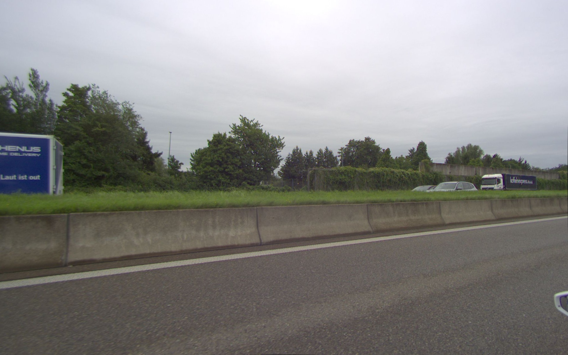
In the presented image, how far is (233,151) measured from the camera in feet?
130

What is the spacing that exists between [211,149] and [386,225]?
32.2m

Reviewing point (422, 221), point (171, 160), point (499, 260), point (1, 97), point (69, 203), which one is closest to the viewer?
point (69, 203)

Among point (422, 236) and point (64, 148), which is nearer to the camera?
point (422, 236)

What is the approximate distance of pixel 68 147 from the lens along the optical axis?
38.5ft

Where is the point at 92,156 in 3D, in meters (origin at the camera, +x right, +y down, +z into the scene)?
(-8.09, -0.95, 12.17)

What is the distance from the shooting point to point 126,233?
536 cm

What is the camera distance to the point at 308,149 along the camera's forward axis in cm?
6579

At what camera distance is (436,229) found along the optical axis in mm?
8799

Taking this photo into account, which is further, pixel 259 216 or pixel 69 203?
pixel 259 216

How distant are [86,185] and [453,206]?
1453 centimetres

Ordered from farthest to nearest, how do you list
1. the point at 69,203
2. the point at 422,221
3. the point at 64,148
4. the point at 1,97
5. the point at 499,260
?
the point at 1,97, the point at 64,148, the point at 422,221, the point at 499,260, the point at 69,203

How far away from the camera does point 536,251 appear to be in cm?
642

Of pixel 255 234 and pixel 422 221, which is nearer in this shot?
pixel 255 234

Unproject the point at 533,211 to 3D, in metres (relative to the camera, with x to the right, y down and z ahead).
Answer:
(11.72, 1.45, 13.81)

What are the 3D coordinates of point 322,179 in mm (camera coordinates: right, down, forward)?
(5469, -80, 43632)

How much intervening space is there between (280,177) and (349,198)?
5725 centimetres

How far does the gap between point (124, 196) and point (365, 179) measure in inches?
1763

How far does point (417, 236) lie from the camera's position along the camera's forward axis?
7679 millimetres

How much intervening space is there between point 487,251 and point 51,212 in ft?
27.9

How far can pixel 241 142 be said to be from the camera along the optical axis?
4165 centimetres

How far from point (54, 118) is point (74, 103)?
3.38 metres

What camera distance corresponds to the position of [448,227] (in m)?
9.28
